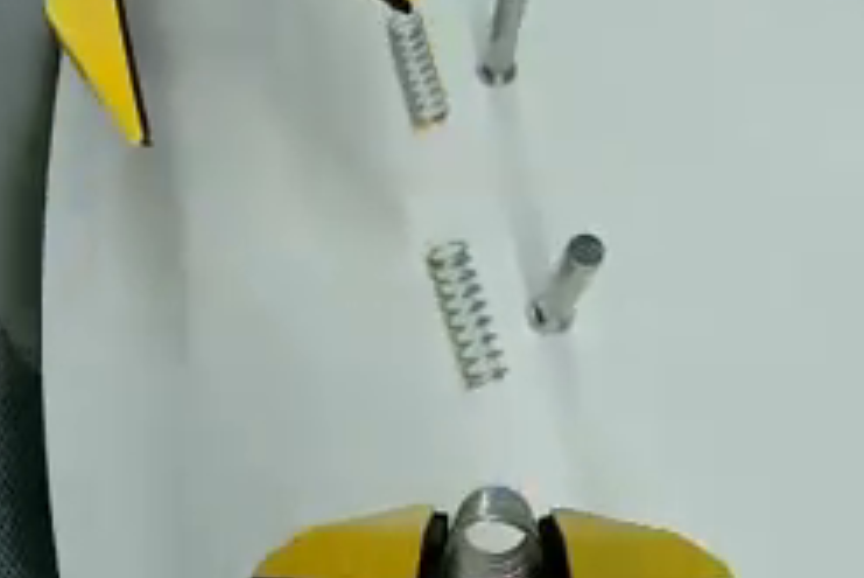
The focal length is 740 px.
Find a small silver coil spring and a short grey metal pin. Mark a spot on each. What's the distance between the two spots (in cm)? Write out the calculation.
Small silver coil spring: pixel (459, 296), depth ≈ 27.5 cm
Short grey metal pin: pixel (585, 253), depth ≈ 22.7 cm
Difference across the image ≈ 4.3 cm
Depth difference = 27.5 - 22.7 = 4.8 cm
Total distance = √(difference across the image² + depth difference²) = √(4.3² + 4.8²) = 6.4 cm
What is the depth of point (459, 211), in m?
0.29
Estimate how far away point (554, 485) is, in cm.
24.2
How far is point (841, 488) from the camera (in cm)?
24.8
